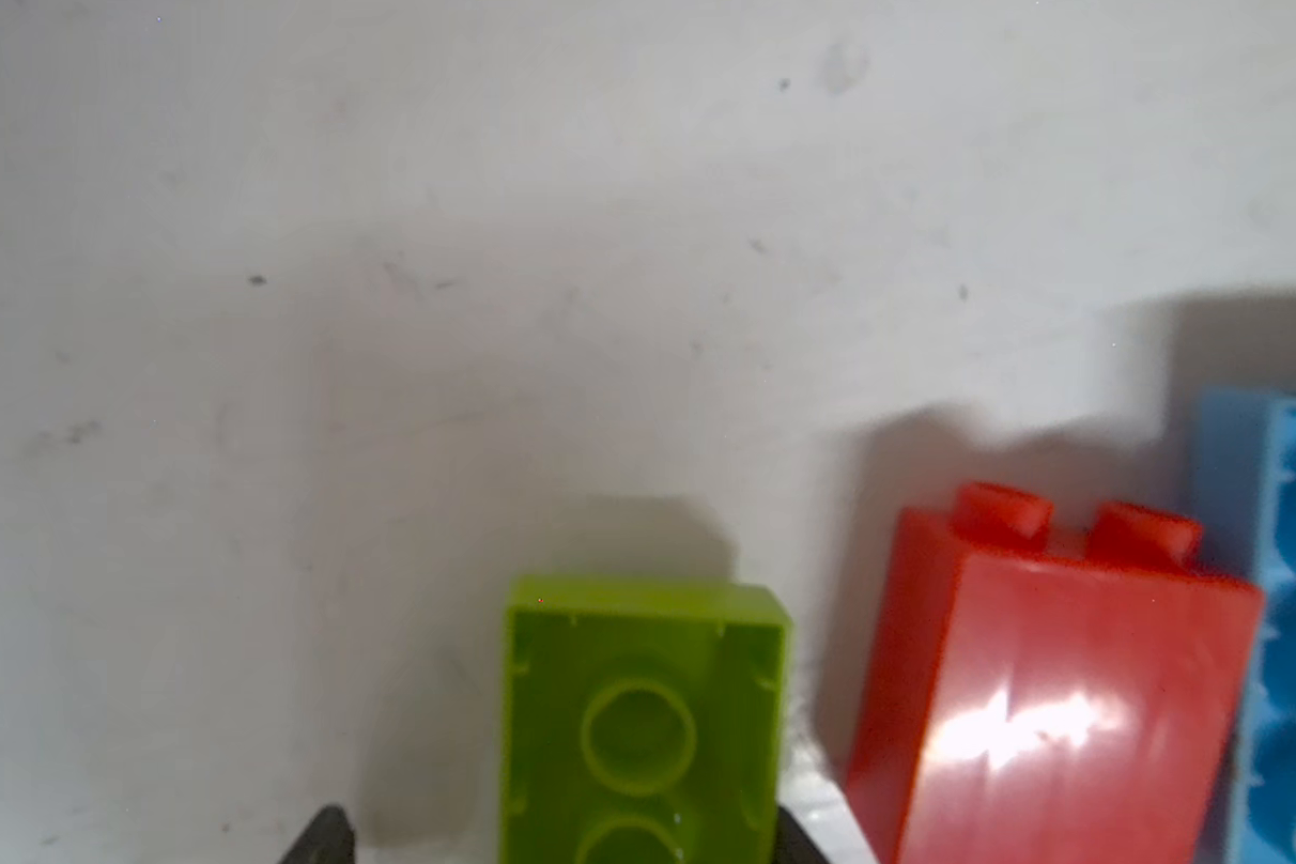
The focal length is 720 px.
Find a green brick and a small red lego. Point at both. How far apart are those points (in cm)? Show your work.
Green brick: at (648, 666), depth ≈ 8.4 cm
Small red lego: at (1061, 652), depth ≈ 7.9 cm
Difference in the image plane ≈ 4.5 cm
Depth difference = 8.4 - 7.9 = 0.5 cm
Total distance = √(difference in the image plane² + depth difference²) = √(4.5² + 0.5²) = 4.5 cm
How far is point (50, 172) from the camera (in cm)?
8.9
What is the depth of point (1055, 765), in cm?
8.1
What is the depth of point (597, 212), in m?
0.086
